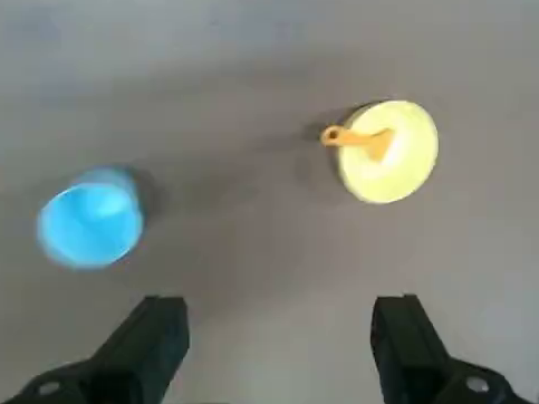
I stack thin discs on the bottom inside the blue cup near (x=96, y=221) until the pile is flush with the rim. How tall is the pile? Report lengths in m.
0.078 m
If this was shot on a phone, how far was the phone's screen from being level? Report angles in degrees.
26°
